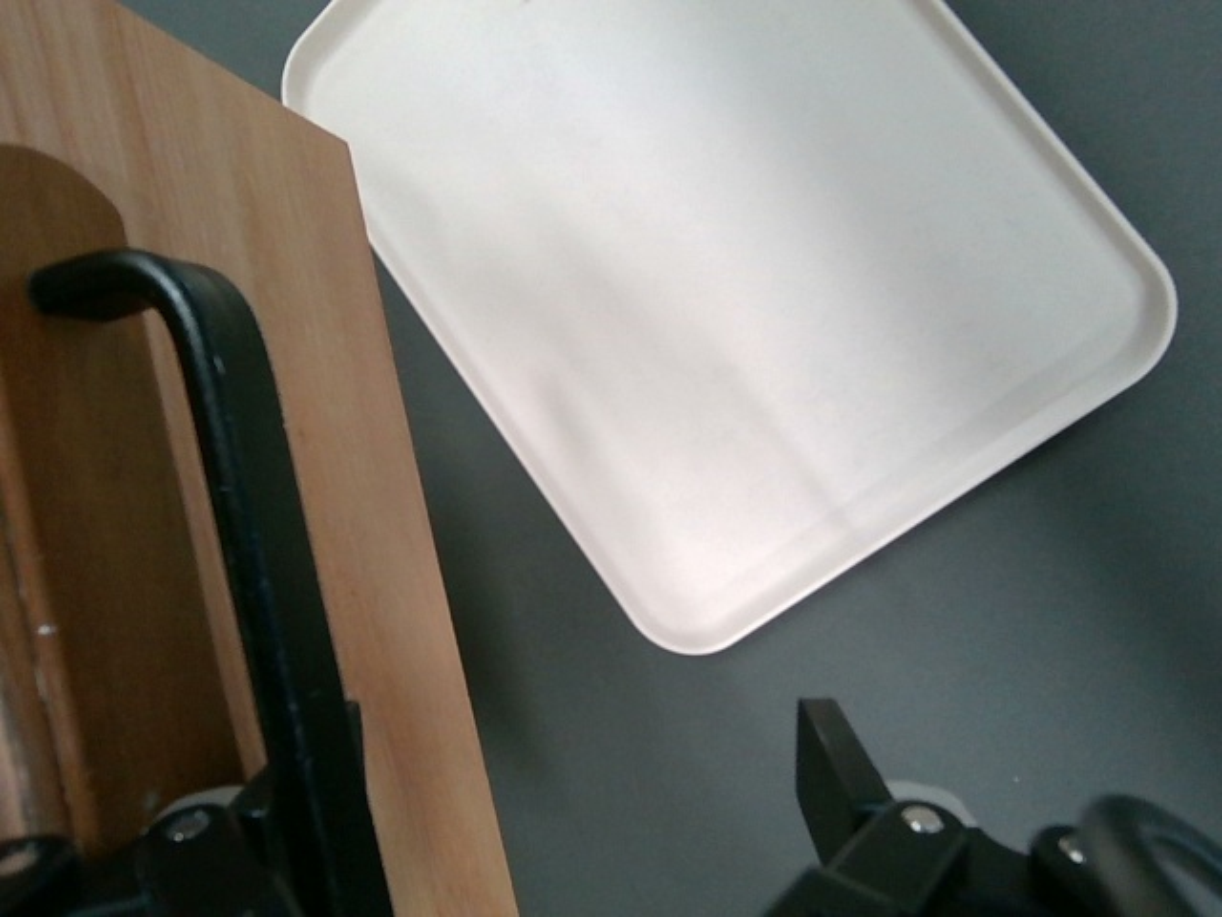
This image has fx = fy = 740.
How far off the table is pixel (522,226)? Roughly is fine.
Around 0 centimetres
